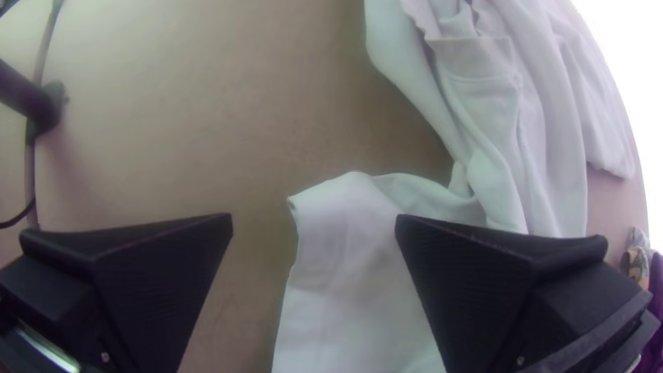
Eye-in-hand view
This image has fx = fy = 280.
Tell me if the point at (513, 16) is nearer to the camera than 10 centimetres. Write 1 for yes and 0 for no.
0
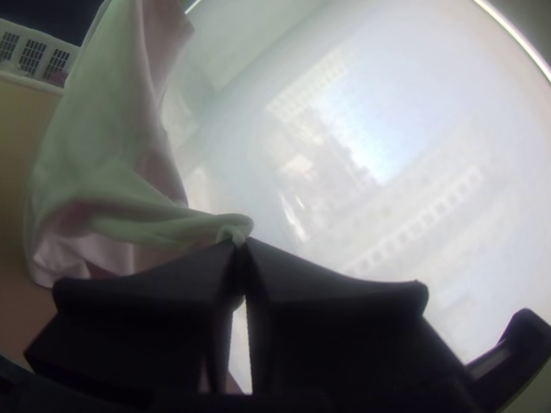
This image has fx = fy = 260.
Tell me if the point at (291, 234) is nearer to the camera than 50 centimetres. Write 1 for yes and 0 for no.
0
